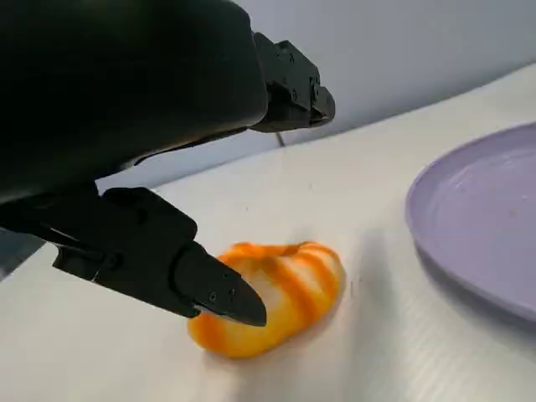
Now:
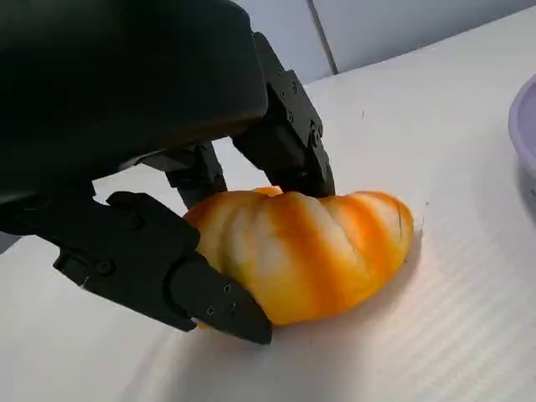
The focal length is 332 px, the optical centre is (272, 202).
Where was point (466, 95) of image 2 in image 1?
[381, 178]
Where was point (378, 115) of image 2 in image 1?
[322, 190]
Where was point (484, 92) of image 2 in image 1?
[393, 177]
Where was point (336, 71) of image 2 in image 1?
[283, 144]
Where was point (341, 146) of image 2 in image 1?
[297, 214]
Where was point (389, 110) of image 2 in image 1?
[330, 186]
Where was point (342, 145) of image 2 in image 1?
[298, 214]
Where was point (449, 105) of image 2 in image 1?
[371, 185]
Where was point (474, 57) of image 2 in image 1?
[385, 146]
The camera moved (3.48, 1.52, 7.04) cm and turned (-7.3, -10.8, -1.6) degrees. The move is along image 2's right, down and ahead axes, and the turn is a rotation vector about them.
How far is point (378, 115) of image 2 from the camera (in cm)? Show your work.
Match in image 1: (322, 190)
Lens distortion: small
Corrected for the turn = (322, 190) rotated by (7.3, 10.8, 1.6) degrees = (391, 148)
Disparity in y = 148 − 115 = 33 px
Pixels from centre = 148 − 202 = -54 px
Depth = (focal length × move down − pixels from centre × move ahead) / disparity = (332 × 1.52 − (-54) × 7.04) / 33 = (504.64 − (-380.16)) / 33 = 884.8 / 33 = 26.8 cm
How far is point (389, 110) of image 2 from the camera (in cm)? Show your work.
Match in image 1: (330, 186)
Lens distortion: small
Corrected for the turn = (330, 186) rotated by (7.3, 10.8, 1.6) degrees = (400, 144)
Disparity in y = 144 − 110 = 34 px
Pixels from centre = 144 − 202 = -58 px
Depth = (focal length × move down − pixels from centre × move ahead) / disparity = (332 × 1.52 − (-58) × 7.04) / 34 = (504.64 − (-408.32)) / 34 = 912.96 / 34 = 26.9 cm
